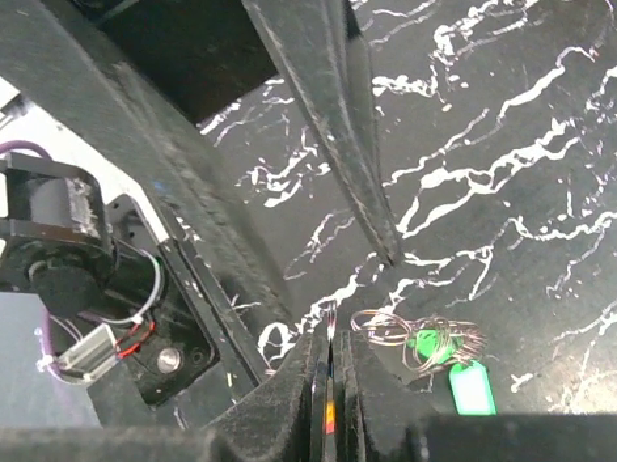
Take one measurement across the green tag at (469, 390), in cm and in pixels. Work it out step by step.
True size ≈ 2.4 cm
Edges: (452, 394), (489, 386)
Apparent size = √((489 − 452)² + (394 − 386)²) = 38 px
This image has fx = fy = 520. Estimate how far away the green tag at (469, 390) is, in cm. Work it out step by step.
Depth = focal length × true size / apparent size = 520 × 2.4 / 38 = 32.8 cm
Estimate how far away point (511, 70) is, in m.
0.401
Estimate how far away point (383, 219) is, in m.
0.129
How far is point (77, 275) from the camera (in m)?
0.322
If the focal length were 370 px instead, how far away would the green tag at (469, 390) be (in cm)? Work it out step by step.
Depth = focal length × true size / apparent size = 370 × 2.4 / 38 = 23.4 cm
